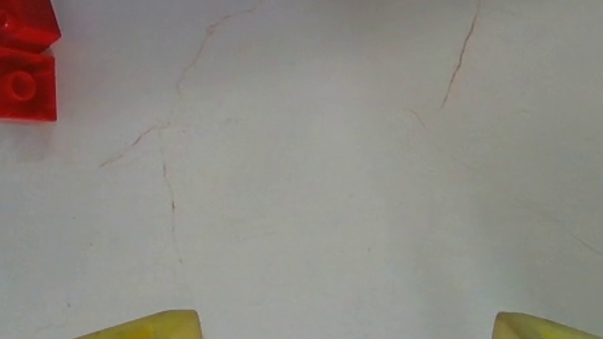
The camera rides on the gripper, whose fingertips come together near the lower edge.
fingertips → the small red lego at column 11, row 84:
21 cm
